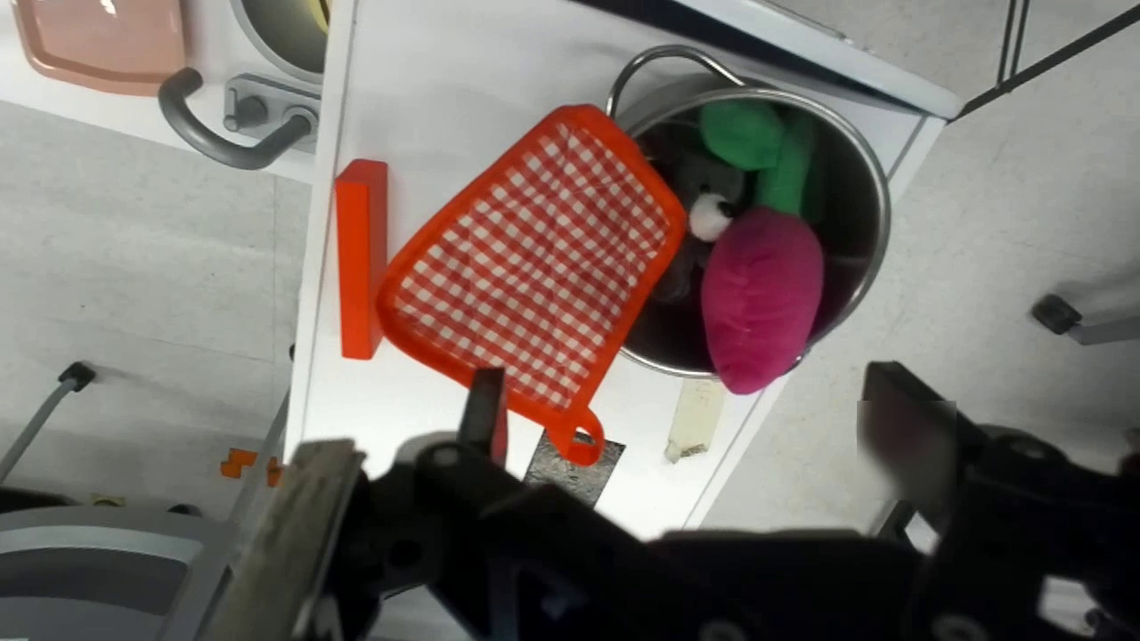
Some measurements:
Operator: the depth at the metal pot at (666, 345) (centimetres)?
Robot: Approx. 28 centimetres
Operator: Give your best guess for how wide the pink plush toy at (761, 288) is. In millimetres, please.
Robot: Approx. 43 millimetres
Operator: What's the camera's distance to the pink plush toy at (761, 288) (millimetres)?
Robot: Approx. 241 millimetres
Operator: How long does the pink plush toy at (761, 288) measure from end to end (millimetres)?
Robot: Approx. 72 millimetres
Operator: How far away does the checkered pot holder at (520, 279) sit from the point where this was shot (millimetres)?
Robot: Approx. 237 millimetres
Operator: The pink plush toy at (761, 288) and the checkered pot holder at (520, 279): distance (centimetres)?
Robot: Approx. 9 centimetres
